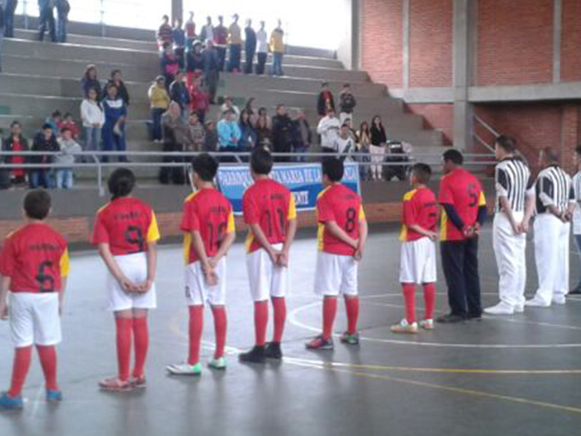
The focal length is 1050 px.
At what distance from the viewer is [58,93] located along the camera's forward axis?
27.5 m

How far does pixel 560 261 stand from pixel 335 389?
5.98 m

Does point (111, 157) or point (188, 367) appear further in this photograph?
point (111, 157)

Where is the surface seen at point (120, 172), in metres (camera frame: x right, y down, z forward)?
(-1.37, -0.37, 8.57)

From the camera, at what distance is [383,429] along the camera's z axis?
24.0ft

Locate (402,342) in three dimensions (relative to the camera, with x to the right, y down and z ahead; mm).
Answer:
(1154, 1276, 10785)

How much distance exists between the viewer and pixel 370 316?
12.6 meters

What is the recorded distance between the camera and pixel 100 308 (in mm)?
13250

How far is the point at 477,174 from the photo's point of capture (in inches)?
1403

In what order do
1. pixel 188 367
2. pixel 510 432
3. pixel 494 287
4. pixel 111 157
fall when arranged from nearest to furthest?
pixel 510 432, pixel 188 367, pixel 494 287, pixel 111 157

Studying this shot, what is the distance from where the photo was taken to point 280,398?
830 centimetres

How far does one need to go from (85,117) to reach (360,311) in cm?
1309

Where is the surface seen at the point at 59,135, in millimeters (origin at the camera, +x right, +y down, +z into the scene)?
(-5094, -1830, 23472)

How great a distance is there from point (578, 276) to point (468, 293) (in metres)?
5.96

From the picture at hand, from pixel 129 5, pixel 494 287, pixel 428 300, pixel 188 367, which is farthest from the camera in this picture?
pixel 129 5

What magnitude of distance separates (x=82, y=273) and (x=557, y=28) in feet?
71.1

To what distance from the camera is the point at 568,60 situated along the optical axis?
110ft

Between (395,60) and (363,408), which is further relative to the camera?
(395,60)

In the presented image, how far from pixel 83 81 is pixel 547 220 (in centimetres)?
1438

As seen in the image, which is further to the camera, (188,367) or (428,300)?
(428,300)

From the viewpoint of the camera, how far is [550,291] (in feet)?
44.4

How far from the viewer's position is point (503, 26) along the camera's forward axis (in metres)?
35.3

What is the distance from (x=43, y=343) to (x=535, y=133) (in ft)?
97.8
